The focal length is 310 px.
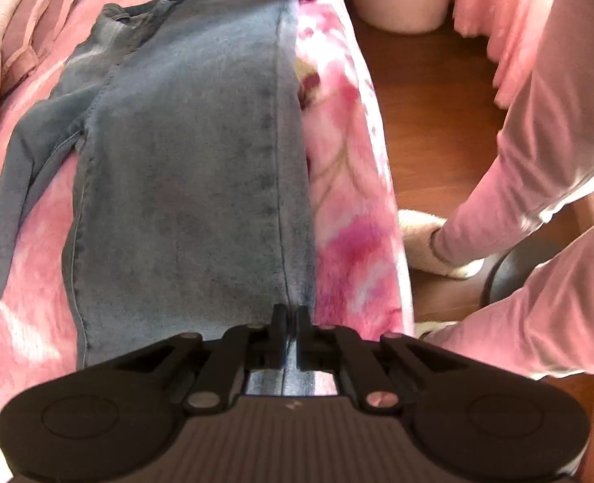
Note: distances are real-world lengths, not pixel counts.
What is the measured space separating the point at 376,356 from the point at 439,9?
110.8 centimetres

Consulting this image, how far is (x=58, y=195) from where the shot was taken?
27.9 cm

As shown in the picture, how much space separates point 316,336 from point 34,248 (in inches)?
14.32

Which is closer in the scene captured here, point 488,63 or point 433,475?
point 433,475

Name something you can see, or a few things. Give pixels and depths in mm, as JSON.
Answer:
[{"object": "brown wooden floor", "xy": [434, 113], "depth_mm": 760}, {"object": "white sock", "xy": [426, 244], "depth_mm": 610}, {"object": "pink flowered blanket", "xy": [341, 207], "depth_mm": 169}]

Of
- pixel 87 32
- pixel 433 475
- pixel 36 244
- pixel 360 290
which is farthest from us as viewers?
pixel 87 32

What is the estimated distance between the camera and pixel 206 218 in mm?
186

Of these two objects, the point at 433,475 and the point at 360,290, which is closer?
the point at 433,475

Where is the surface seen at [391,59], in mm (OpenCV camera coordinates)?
(302, -585, 837)

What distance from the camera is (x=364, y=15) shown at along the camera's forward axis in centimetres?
86.8

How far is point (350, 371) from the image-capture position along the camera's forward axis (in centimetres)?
7.5

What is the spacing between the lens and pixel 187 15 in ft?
0.931

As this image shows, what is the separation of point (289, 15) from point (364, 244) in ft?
0.757

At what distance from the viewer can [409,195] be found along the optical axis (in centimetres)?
72.3

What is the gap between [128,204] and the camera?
21.0 cm

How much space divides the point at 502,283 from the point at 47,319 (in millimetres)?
817

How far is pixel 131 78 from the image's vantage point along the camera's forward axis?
26.0 centimetres

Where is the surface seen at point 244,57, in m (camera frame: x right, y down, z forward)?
(-0.043, -0.151, 0.220)
